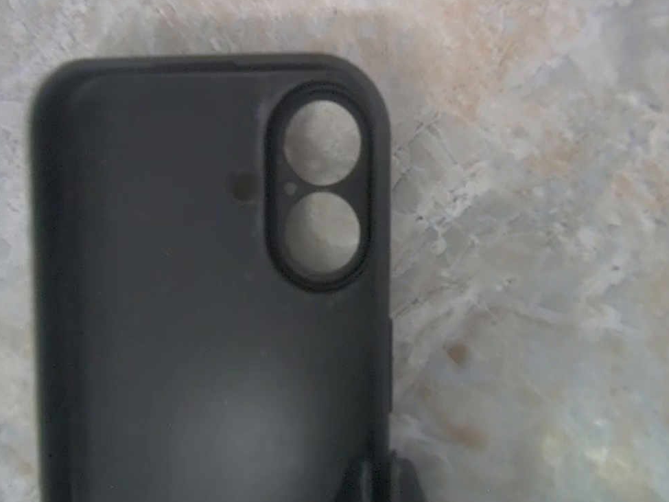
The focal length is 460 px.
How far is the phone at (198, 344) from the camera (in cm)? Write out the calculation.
Actual span ≈ 8.3 cm
Endpoints: (38, 348), (389, 341)
Apparent span = sqrt((389 - 38)^2 + (348 - 341)^2) = 351 px
Distance from the camera = focal length * actual span / apparent span = 460 * 8.3 / 351 = 10.9 cm
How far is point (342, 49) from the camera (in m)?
0.10
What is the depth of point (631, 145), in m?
0.10
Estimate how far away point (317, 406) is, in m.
0.10
